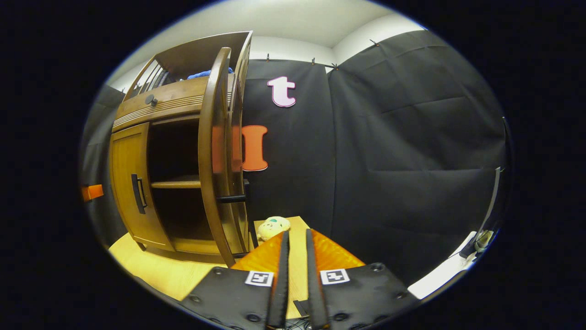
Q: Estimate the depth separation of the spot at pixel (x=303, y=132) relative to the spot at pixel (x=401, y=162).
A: Around 29.7 centimeters, I think.
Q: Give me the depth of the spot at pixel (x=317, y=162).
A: Around 86.8 centimeters.
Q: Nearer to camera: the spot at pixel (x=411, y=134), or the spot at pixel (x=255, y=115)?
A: The closer one is the spot at pixel (x=411, y=134).
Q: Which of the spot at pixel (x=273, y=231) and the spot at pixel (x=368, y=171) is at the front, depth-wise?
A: The nearer one is the spot at pixel (x=273, y=231).
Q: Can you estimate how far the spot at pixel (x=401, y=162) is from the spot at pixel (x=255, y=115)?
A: Around 81.4 centimeters, point to point.
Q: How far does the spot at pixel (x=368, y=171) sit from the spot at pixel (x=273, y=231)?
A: Looks like 58.1 centimeters.
